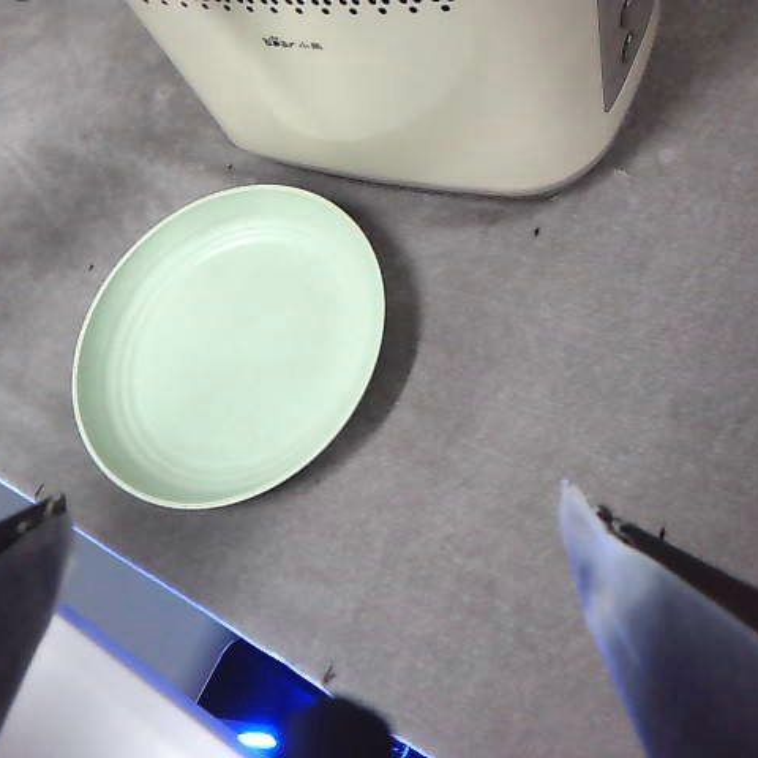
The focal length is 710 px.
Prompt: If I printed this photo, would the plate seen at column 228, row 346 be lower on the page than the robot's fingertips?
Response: No.

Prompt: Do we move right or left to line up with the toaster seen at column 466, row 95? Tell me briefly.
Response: Right, judging by the image.

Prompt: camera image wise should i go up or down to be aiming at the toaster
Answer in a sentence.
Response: Shift up, then it points at the toaster.

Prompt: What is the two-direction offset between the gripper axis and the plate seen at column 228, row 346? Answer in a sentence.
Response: The gripper should go 5.6 centimetres to the left and 6.4 centimetres down.

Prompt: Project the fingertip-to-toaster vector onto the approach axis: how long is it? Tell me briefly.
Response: 22.5 centimetres in the pointing direction.

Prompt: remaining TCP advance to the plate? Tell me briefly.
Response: Roughly 28.7 centimetres ahead of the tips.

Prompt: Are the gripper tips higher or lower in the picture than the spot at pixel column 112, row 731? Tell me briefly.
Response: In the picture, the gripper tips appear higher than the spot at pixel column 112, row 731.

